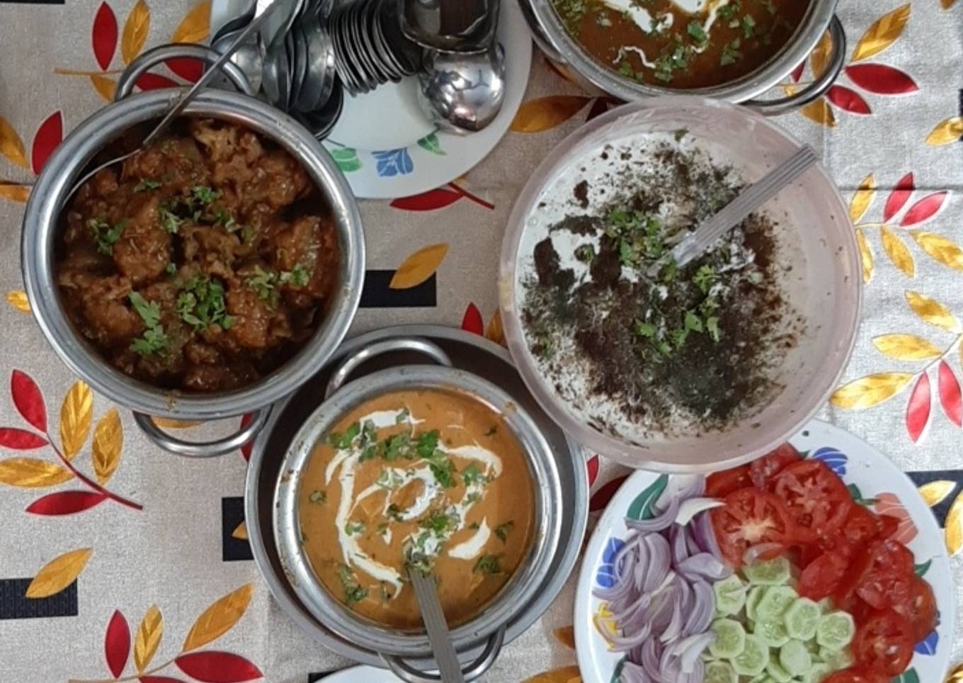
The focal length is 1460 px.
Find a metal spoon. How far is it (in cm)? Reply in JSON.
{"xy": [462, 88], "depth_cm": 93.4}
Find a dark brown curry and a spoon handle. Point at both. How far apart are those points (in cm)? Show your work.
Dark brown curry: at (198, 259), depth ≈ 86.9 cm
Spoon handle: at (743, 206), depth ≈ 92.7 cm
Offset in the image plane ≈ 33.7 cm
Depth offset = 92.7 - 86.9 = 5.8 cm
Distance = √(offset in the image plane² + depth offset²) = √(33.7² + 5.8²) = 34.2 cm
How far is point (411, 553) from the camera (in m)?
0.927
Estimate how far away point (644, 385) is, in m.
0.965
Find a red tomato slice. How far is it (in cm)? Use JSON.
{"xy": [813, 498], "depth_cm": 100.0}
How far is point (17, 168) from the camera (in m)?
0.952
